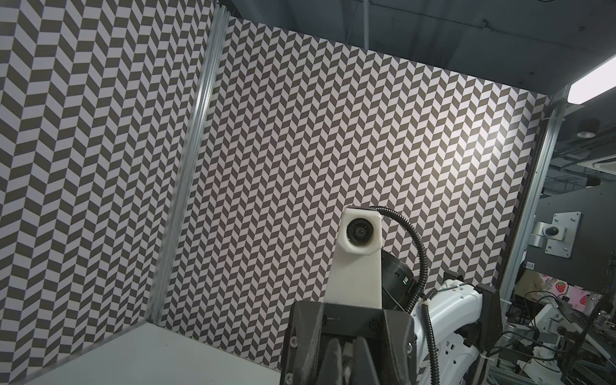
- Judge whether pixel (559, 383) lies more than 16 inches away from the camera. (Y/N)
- Y
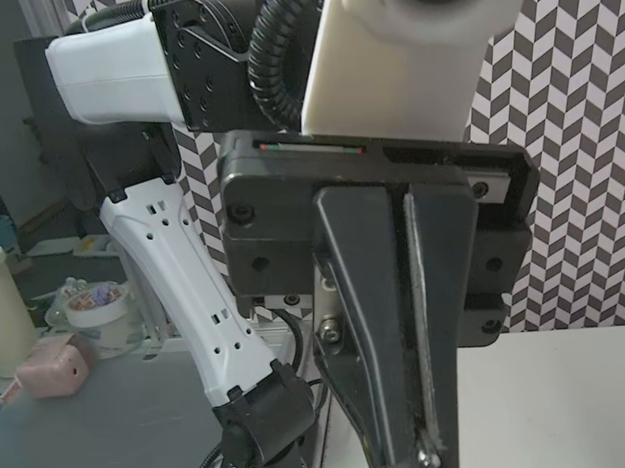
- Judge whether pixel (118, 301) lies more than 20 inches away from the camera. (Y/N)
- Y
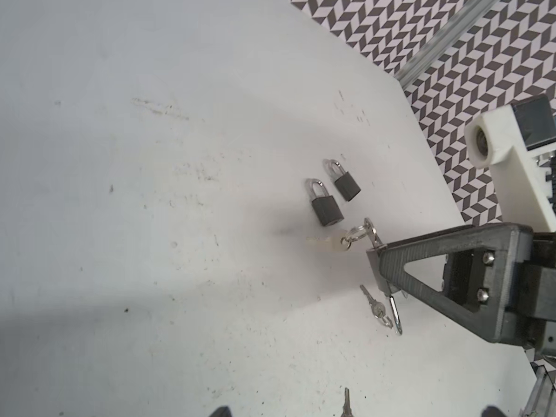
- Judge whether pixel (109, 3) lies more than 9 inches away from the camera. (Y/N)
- Y
